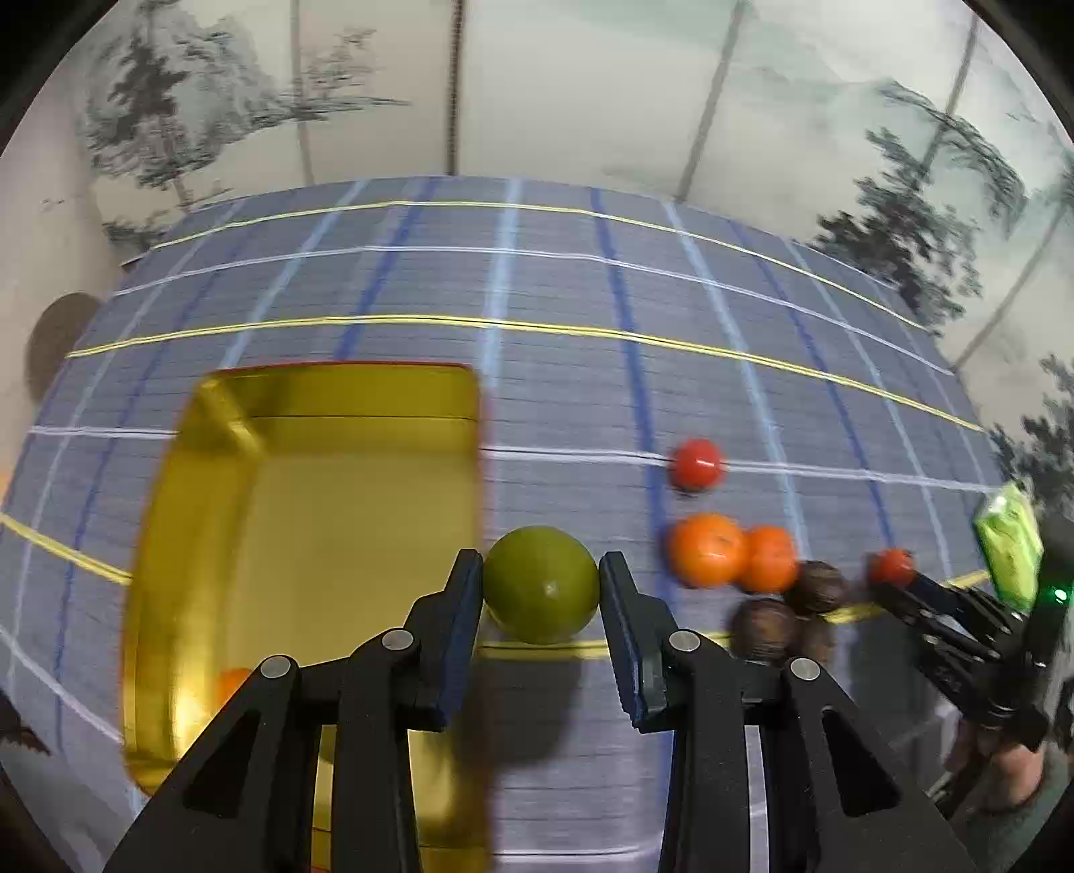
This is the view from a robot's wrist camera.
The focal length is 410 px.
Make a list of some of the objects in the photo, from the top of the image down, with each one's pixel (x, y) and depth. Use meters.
- gold rectangular tray: [303, 512], 0.198 m
- orange fruit: [705, 549], 0.186 m
- orange fruit: [771, 563], 0.188 m

